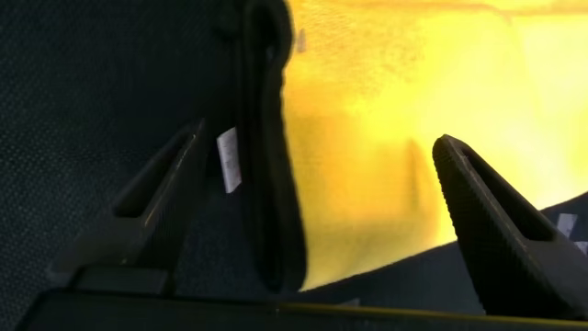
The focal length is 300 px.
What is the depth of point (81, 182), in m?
0.11
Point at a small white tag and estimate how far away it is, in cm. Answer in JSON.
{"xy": [227, 138], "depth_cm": 12.2}
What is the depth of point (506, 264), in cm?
7.4
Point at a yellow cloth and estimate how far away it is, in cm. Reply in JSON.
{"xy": [411, 70], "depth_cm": 13.3}
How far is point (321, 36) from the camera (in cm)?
12.2
